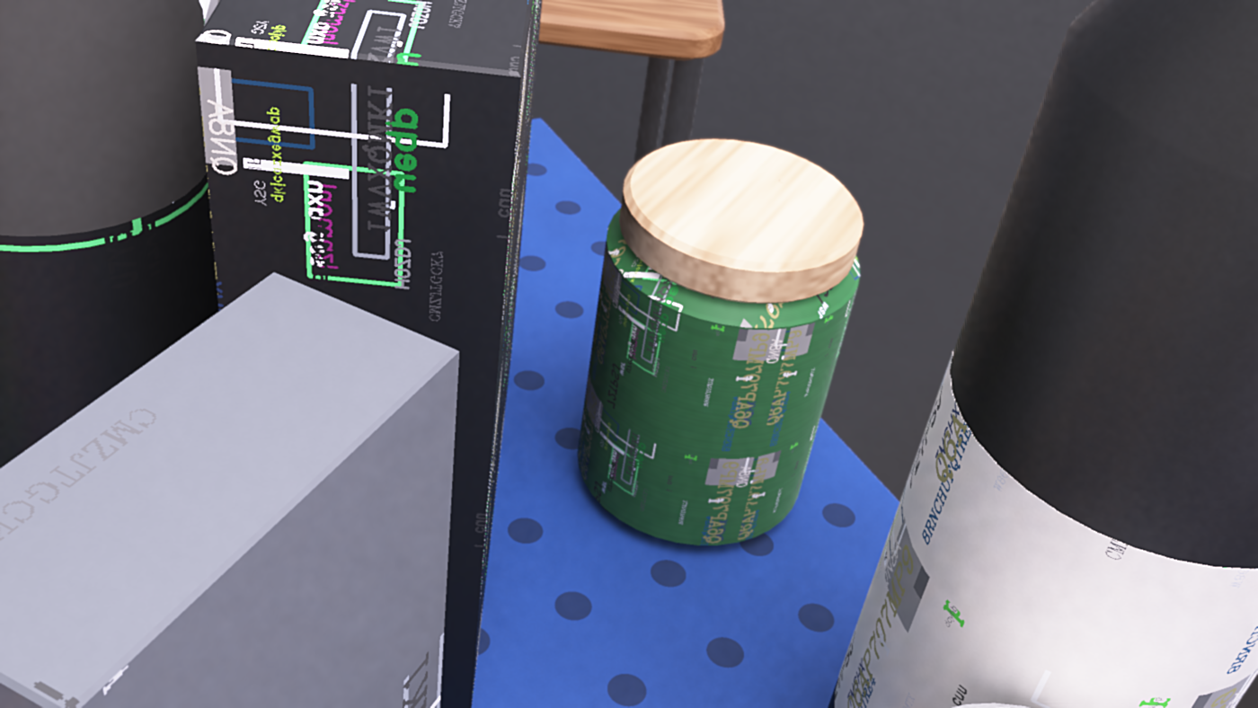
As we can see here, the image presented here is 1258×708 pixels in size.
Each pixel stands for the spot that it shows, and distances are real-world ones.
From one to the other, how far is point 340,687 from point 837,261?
21.0 cm

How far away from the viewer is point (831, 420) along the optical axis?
150.9 centimetres

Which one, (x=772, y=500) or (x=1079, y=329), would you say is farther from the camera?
(x=772, y=500)

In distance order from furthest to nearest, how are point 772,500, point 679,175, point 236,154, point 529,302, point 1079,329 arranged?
point 529,302 > point 772,500 > point 679,175 > point 236,154 > point 1079,329

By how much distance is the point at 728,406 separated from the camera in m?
0.404

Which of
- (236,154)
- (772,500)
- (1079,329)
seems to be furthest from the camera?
(772,500)

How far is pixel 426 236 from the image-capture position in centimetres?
27.4

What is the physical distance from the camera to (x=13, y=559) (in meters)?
0.179

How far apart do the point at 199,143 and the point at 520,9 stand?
0.302 feet

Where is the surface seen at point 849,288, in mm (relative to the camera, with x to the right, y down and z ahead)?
(69, -20, 405)

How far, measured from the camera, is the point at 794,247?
385 mm

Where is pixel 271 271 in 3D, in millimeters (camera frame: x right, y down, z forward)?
(-77, -18, 280)

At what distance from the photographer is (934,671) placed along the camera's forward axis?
0.297 m

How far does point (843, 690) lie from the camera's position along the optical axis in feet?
1.132

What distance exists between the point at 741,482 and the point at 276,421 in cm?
24.0

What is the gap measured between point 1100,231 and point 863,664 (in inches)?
5.67

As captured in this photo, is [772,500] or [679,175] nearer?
[679,175]

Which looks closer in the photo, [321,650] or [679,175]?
[321,650]

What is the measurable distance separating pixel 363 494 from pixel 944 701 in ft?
0.503

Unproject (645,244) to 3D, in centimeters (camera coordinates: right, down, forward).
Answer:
(0.5, -3.3, 38.9)

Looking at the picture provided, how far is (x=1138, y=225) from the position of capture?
22.0cm

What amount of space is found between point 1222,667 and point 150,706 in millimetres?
210

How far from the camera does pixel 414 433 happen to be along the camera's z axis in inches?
8.82
